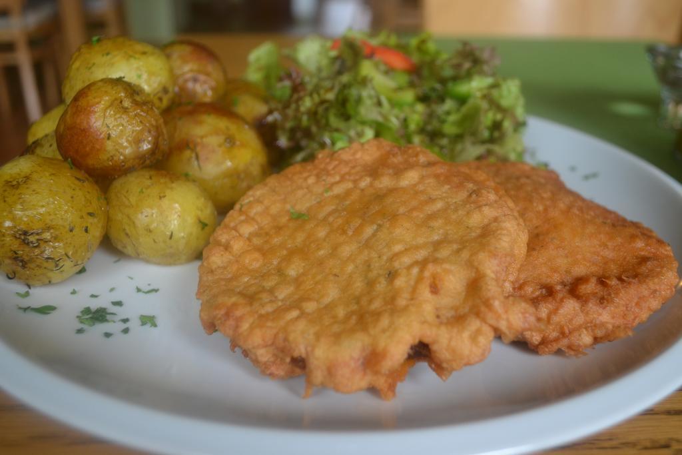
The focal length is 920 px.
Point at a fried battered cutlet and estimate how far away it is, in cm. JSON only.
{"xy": [366, 268], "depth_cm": 34.4}
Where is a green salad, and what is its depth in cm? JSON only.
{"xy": [388, 97], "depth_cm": 49.6}
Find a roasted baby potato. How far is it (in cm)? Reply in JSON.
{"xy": [110, 129], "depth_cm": 37.8}
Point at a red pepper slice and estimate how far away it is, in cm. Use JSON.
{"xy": [383, 55], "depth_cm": 52.8}
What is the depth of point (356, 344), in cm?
32.0
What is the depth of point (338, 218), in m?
0.37
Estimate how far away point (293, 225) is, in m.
0.38
